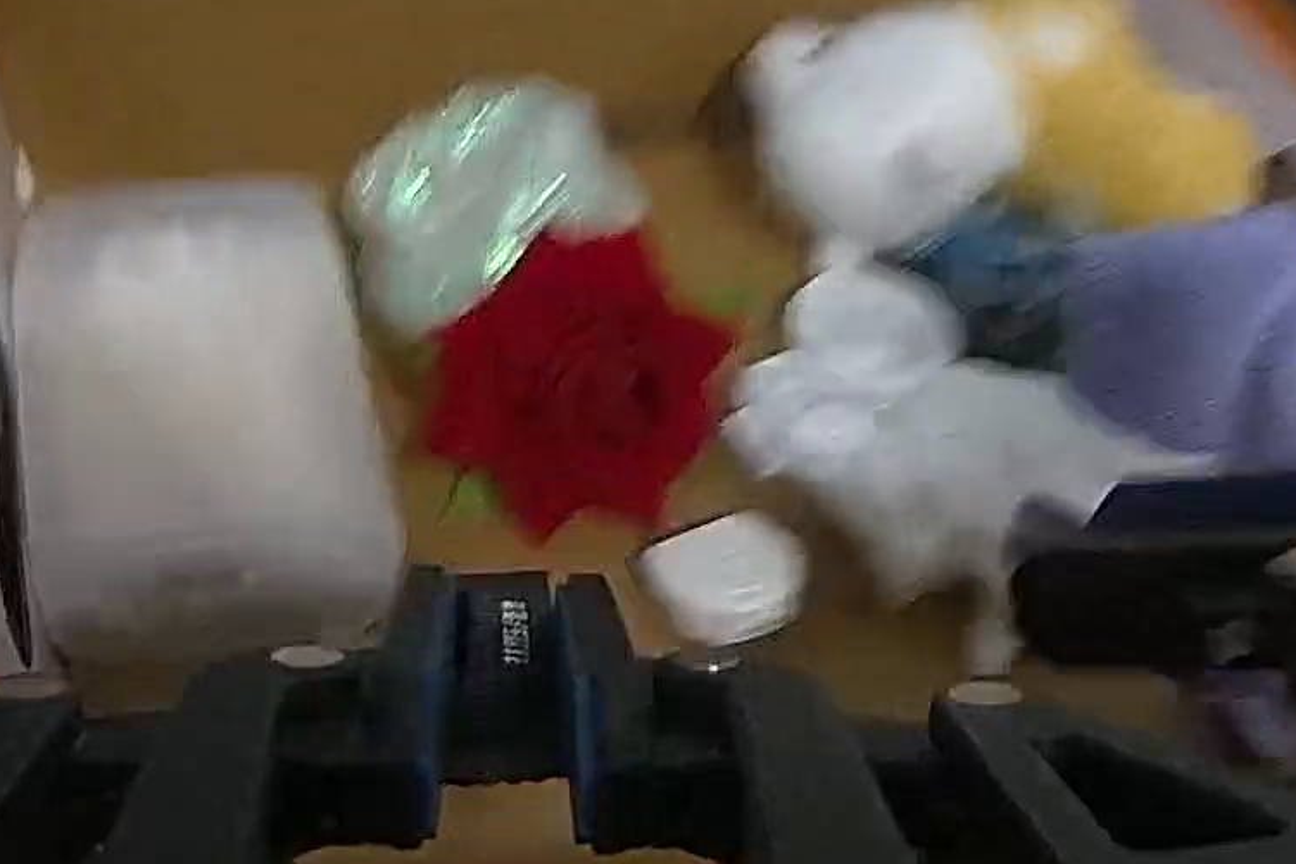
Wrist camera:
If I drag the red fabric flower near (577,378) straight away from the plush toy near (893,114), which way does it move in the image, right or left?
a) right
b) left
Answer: b
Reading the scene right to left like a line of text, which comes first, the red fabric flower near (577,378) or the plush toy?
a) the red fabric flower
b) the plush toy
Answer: b
